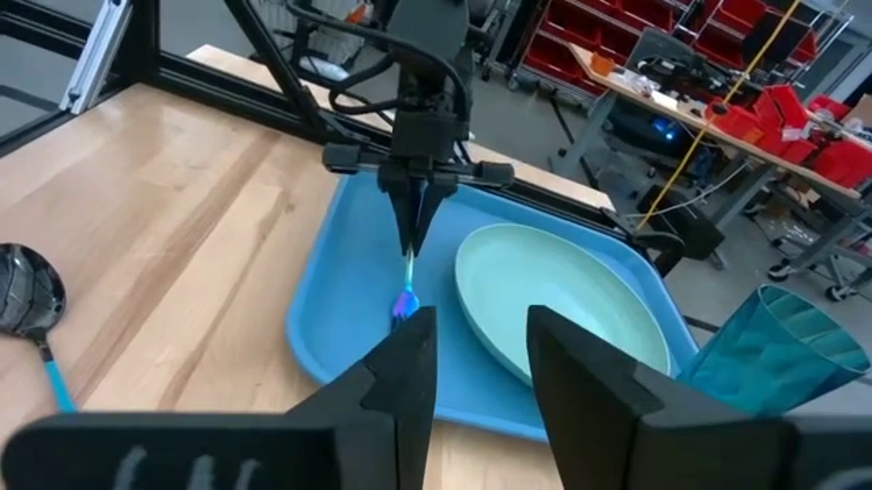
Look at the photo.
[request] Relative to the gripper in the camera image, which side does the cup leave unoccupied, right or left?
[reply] left
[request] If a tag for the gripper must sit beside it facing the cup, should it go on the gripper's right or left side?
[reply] right
